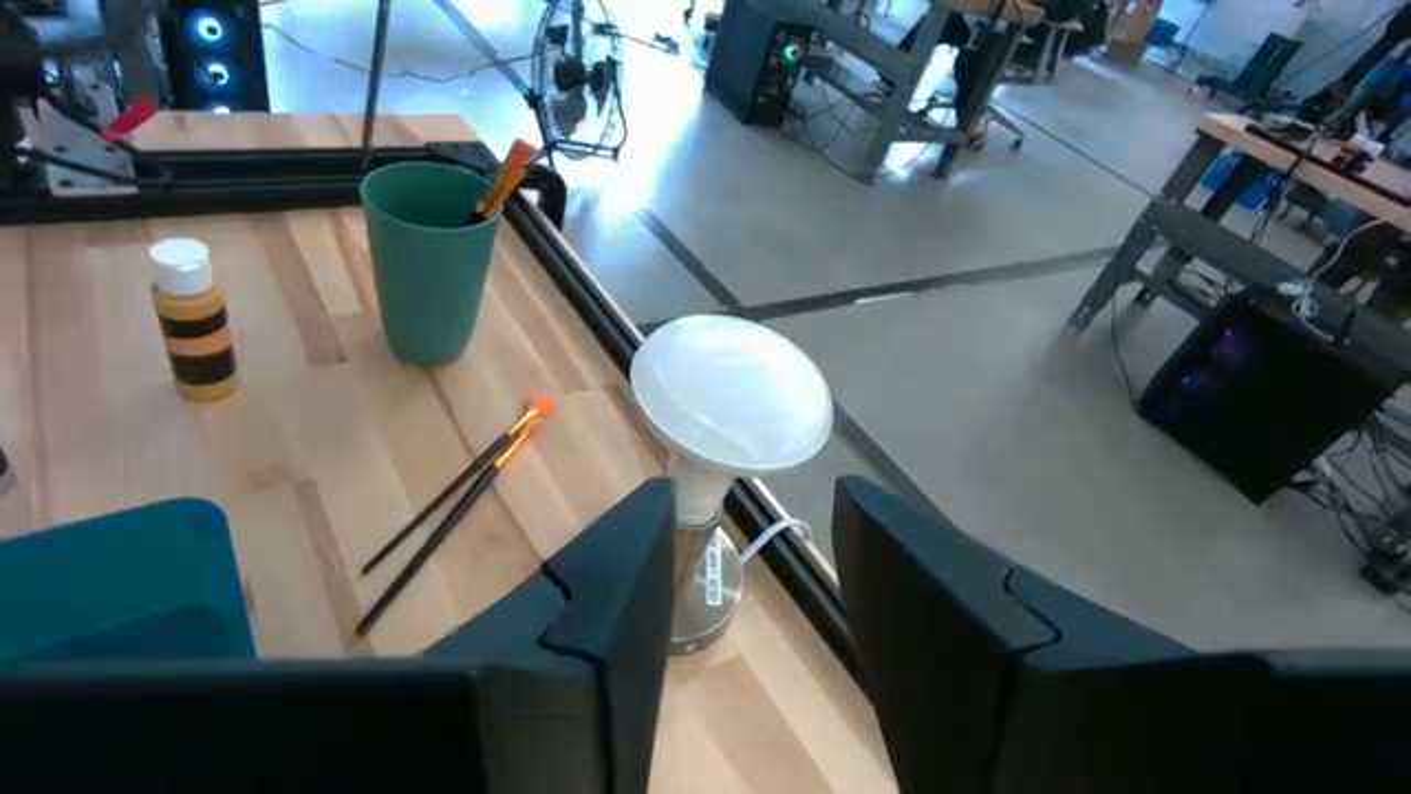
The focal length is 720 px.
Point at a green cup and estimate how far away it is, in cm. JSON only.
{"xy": [431, 263], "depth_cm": 45.5}
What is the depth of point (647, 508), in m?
0.093
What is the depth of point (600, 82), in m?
2.624
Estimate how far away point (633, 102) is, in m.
3.395
